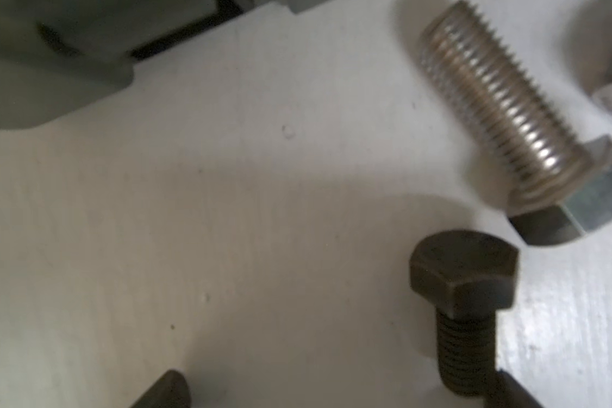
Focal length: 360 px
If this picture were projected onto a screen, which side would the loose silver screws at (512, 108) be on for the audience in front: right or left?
right
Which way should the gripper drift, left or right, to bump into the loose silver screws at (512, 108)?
right
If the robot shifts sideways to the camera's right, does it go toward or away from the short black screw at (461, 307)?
toward
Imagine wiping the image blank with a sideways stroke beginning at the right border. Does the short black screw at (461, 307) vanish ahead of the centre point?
yes
